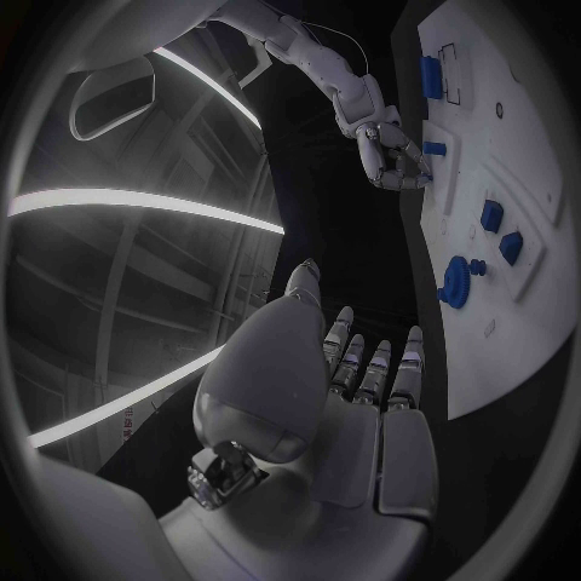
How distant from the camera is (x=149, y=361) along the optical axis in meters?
1.722

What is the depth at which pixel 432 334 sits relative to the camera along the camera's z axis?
0.815 feet

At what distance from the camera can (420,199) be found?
0.323 metres

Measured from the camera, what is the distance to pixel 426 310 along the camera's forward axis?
294 millimetres

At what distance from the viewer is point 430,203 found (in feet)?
0.832

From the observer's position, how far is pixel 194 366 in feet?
4.617
